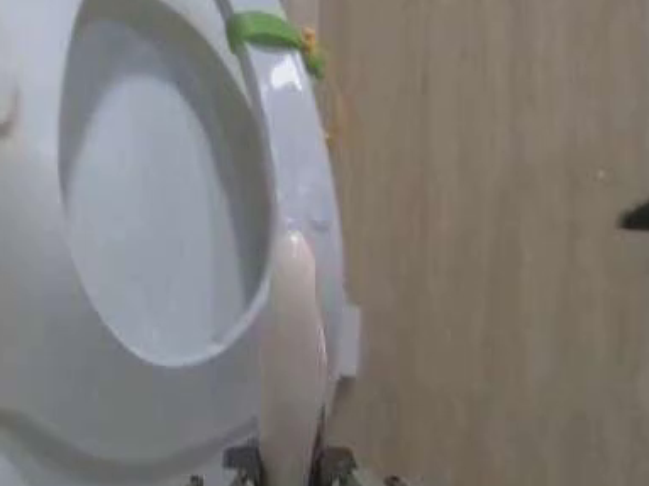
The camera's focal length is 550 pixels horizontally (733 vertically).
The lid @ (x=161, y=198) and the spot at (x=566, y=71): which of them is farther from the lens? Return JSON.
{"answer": "spot at (x=566, y=71)"}
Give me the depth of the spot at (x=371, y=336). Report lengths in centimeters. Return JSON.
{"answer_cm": 94}
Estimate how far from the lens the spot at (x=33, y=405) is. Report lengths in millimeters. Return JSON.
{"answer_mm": 386}
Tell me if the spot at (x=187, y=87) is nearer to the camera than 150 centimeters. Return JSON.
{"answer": true}
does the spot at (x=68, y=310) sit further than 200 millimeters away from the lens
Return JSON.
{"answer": true}
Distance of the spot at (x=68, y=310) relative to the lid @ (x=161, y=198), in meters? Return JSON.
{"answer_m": 0.18}
